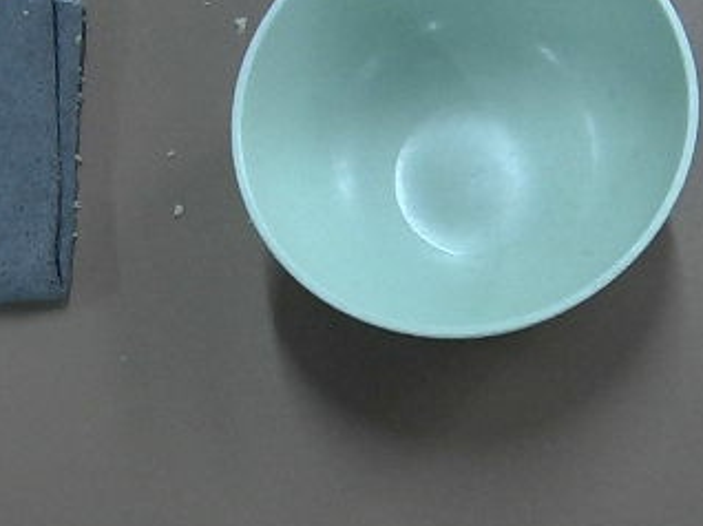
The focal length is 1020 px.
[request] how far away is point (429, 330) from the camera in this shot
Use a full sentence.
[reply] Looking through the camera, point (429, 330) is about 28.2 cm away.
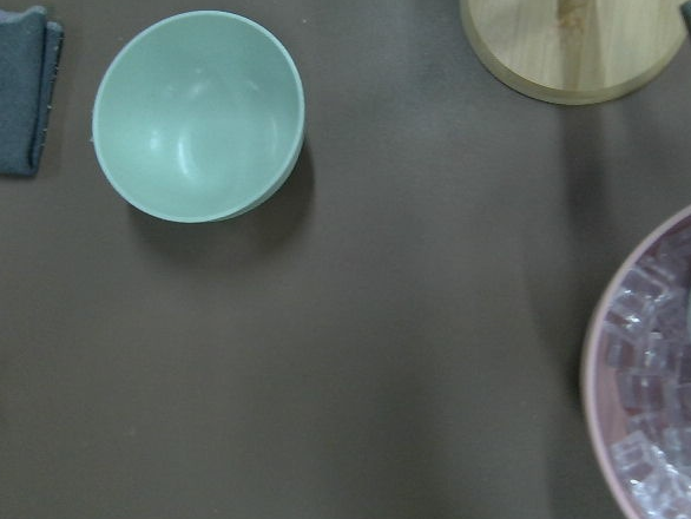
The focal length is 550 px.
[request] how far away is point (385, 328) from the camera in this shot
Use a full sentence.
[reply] Looking through the camera, point (385, 328) is about 35.9 cm away.
